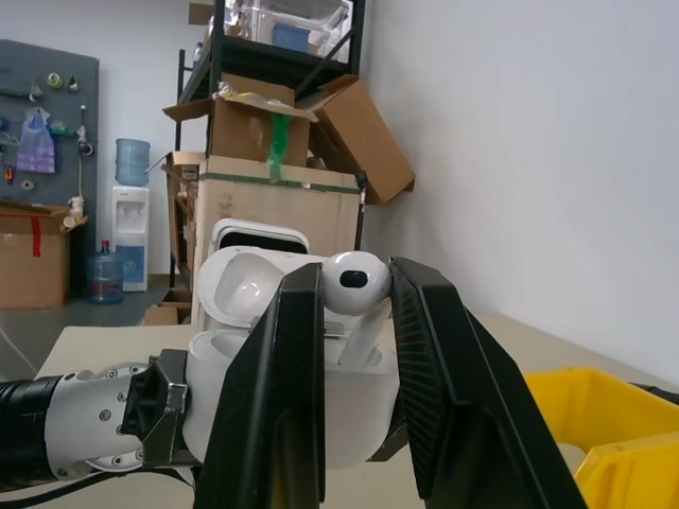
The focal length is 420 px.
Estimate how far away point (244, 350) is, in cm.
6.9
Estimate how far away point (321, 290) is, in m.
0.090
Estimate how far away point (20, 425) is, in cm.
22.5
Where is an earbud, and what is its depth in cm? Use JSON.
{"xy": [357, 280], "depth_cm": 9.8}
